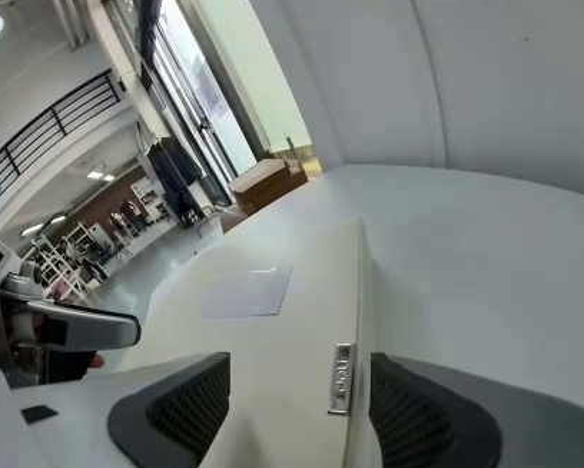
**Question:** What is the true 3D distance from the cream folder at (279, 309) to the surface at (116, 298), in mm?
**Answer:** 3755

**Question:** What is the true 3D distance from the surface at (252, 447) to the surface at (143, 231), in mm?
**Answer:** 4969

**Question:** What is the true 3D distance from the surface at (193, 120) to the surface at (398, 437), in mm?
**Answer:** 2601

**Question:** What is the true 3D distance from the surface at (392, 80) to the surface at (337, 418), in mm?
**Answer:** 518

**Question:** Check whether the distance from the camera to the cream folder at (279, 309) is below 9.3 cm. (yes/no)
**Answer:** No

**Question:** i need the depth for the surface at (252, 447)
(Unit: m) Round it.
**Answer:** 0.08

